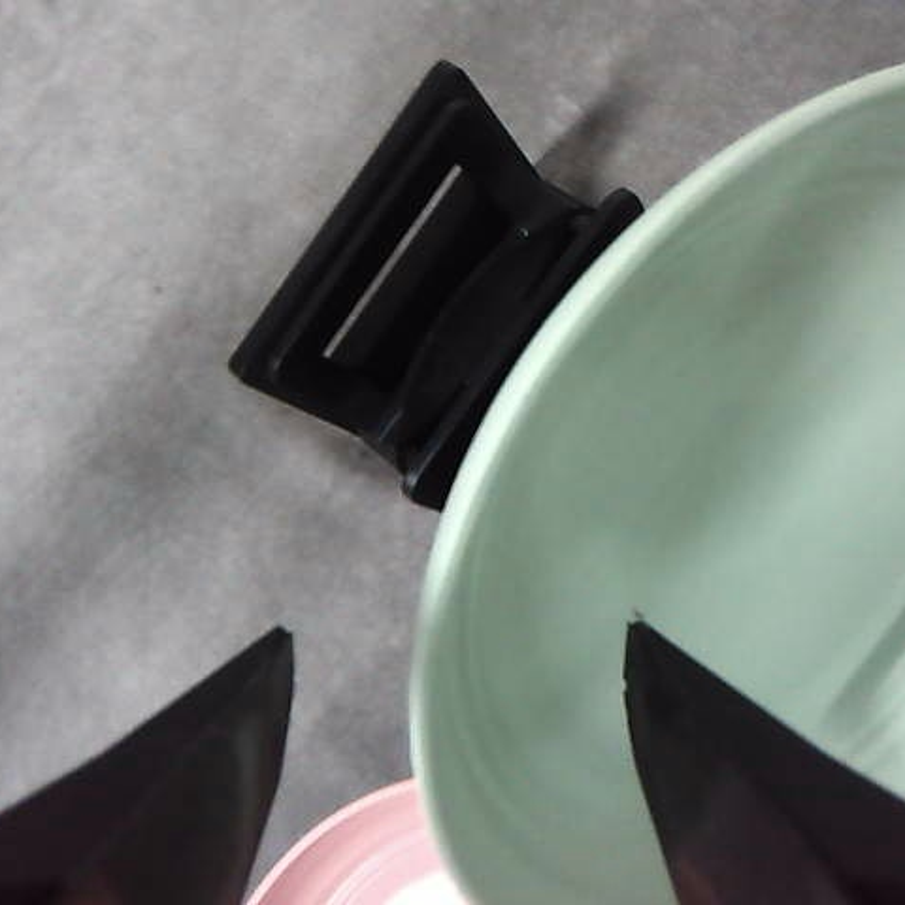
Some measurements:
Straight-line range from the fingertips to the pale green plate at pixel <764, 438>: 4 inches.
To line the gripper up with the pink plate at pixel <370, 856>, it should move 1 inch left and 6 inches down.
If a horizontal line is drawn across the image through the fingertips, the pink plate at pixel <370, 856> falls below it.
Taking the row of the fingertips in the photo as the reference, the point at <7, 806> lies below it.
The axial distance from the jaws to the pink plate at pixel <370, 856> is 4 inches.
